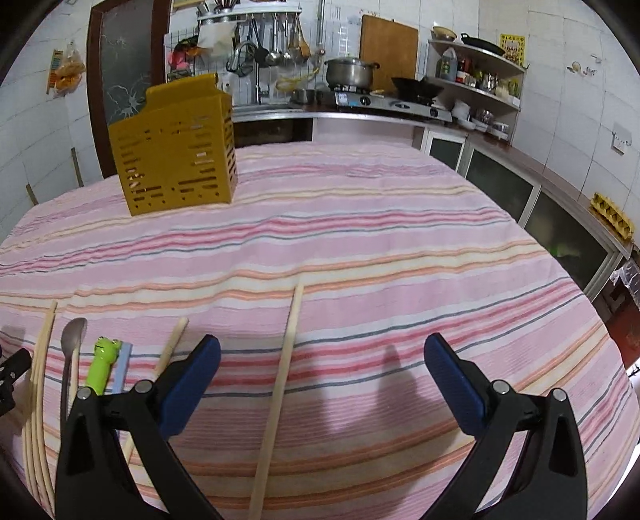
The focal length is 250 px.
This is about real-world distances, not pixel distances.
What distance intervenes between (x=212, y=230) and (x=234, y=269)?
0.07m

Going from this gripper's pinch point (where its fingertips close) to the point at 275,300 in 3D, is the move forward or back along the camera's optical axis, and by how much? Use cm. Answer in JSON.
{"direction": "forward", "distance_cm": 3.9}

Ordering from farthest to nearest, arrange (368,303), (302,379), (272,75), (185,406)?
(272,75)
(368,303)
(302,379)
(185,406)

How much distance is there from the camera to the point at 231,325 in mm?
150

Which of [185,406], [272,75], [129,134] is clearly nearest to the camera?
[185,406]

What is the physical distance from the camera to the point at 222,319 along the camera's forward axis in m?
0.15

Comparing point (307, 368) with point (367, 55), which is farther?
point (367, 55)

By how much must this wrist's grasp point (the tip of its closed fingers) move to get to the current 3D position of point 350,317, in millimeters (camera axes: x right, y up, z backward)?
(18, 1, -30)

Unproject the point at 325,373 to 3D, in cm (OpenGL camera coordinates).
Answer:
(0.3, -6.3, -13.0)

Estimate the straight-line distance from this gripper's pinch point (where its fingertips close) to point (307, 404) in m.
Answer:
0.04

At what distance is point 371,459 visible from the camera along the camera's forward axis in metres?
0.09

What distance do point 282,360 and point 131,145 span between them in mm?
286

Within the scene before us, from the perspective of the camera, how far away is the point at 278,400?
117 mm

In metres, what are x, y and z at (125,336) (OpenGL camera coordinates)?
(-0.143, -0.054, -0.132)

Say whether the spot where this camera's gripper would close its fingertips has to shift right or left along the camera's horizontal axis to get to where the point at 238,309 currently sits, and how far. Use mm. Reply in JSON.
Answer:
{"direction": "left", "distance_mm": 57}

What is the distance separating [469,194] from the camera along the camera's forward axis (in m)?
0.30

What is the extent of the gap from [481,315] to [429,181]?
0.789ft

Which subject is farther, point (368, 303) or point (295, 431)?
point (368, 303)

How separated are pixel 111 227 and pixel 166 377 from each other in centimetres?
28.3

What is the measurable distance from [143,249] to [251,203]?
130 millimetres

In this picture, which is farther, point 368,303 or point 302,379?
point 368,303

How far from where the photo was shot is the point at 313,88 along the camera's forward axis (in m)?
1.24

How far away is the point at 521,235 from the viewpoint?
23.2 cm

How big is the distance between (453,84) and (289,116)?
1.28 m

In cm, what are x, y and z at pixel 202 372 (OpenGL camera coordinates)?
(-4.9, -4.5, -8.6)

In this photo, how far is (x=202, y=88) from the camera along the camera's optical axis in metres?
0.24

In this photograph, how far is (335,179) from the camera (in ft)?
1.05
